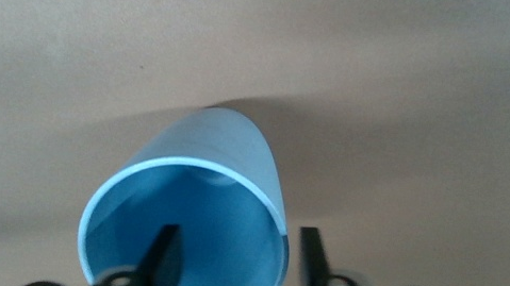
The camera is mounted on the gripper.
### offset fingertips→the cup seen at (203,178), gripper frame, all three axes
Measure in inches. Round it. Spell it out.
left by one inch, up by zero inches, forward by four inches

